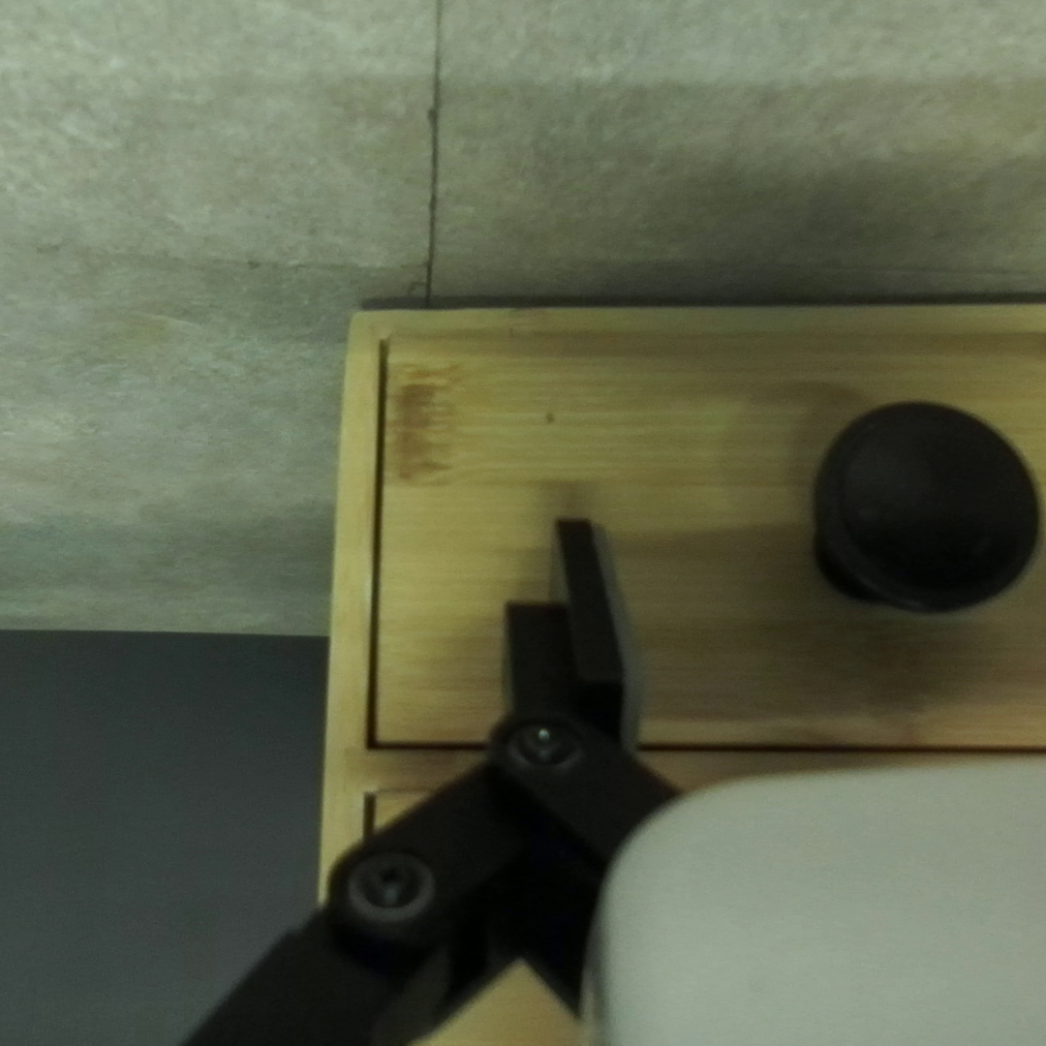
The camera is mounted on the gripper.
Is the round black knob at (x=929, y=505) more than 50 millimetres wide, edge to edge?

nope

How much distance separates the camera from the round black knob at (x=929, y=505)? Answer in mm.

154 millimetres

